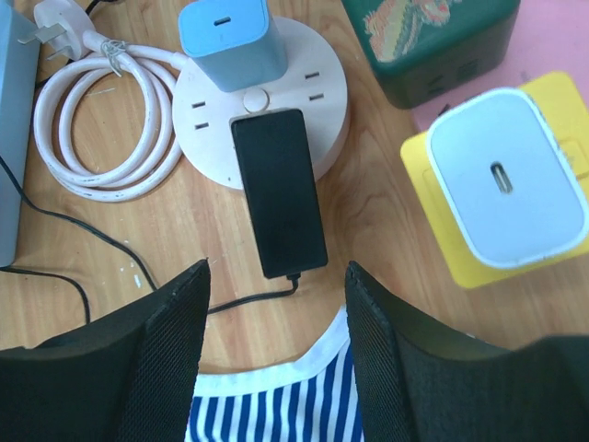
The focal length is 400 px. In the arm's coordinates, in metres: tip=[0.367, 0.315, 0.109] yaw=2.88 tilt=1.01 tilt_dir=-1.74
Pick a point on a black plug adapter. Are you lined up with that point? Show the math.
Black plug adapter: at (271, 133)
Spot straight below the gripper: (287, 271)
Gap right in the picture: about -0.005 m
Gap up in the picture: about 0.056 m
Picture right, in the arm's axes = (cos(yaw), sin(yaw)) = (cos(2.88), sin(2.88)) = (-0.966, 0.259)
Picture up, in the arm's axes = (-sin(yaw), cos(yaw)) = (-0.259, -0.966)
Move = gap right * picture right + gap up * picture up = -0.005 * (-0.966, 0.259) + 0.056 * (-0.259, -0.966) = (-0.010, -0.055) m
Target = tip + move = (0.367, 0.315) + (-0.010, -0.055) = (0.357, 0.260) m
Length of the move = sqrt((-0.010)^2 + (-0.055)^2) = 0.056 m
Lined up (within 0.02 m)? 0.056 >= 0.02, so no
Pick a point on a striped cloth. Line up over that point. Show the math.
Striped cloth: at (289, 402)
Spot straight below the gripper: (287, 271)
Gap right in the picture: about -0.008 m
Gap up in the picture: about -0.072 m
Picture right, in the arm's axes = (cos(yaw), sin(yaw)) = (cos(2.88), sin(2.88)) = (-0.966, 0.259)
Picture up, in the arm's axes = (-sin(yaw), cos(yaw)) = (-0.259, -0.966)
Move = gap right * picture right + gap up * picture up = -0.008 * (-0.966, 0.259) + (-0.072) * (-0.259, -0.966) = (0.026, 0.067) m
Target = tip + move = (0.367, 0.315) + (0.026, 0.067) = (0.393, 0.382) m
Length of the move = sqrt(0.026^2 + 0.067^2) = 0.072 m
Lined up before the move (within 0.02 m)? 0.072 >= 0.02, so no
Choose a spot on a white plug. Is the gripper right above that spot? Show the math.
White plug: at (64, 23)
Spot straight below the gripper: (287, 271)
Gap right in the picture: about -0.147 m
Gap up in the picture: about 0.153 m
Picture right, in the arm's axes = (cos(yaw), sin(yaw)) = (cos(2.88), sin(2.88)) = (-0.966, 0.259)
Picture up, in the arm's axes = (-sin(yaw), cos(yaw)) = (-0.259, -0.966)
Move = gap right * picture right + gap up * picture up = -0.147 * (-0.966, 0.259) + 0.153 * (-0.259, -0.966) = (0.102, -0.186) m
Target = tip + move = (0.367, 0.315) + (0.102, -0.186) = (0.469, 0.129) m
Length of the move = sqrt(0.102^2 + (-0.186)^2) = 0.212 m
Lined up (within 0.02 m)? 0.212 >= 0.02, so no
